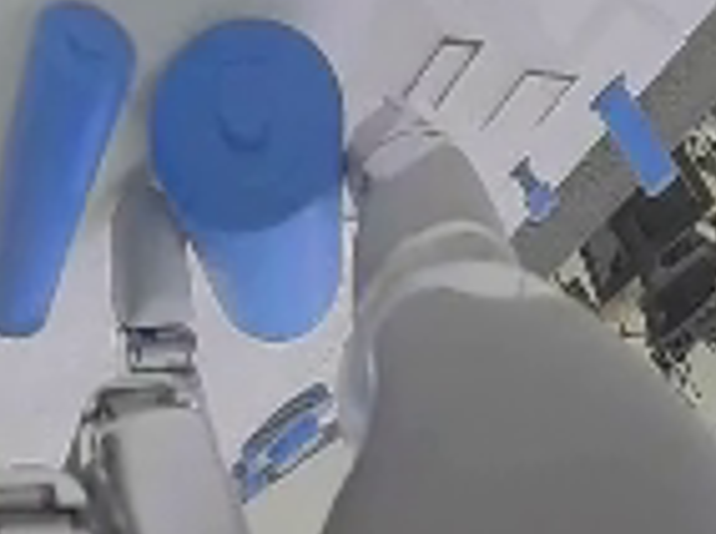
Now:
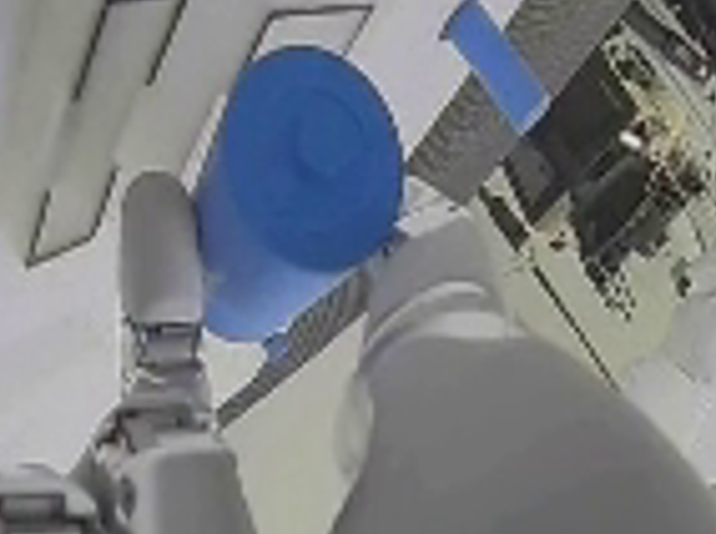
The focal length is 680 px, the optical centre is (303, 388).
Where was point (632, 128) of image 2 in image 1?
[708, 219]
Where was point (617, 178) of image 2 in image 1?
[690, 267]
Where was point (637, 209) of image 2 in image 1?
[708, 299]
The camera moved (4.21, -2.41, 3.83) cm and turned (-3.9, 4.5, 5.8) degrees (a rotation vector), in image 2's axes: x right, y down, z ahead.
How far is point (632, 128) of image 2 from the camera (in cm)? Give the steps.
Same point in image 1: (708, 219)
Lens distortion: too large to triangulate
Estimated depth ≈ 166.8 cm
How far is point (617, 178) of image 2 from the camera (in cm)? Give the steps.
Same point in image 1: (690, 267)
Lens distortion: too large to triangulate
Estimated depth ≈ 173.4 cm
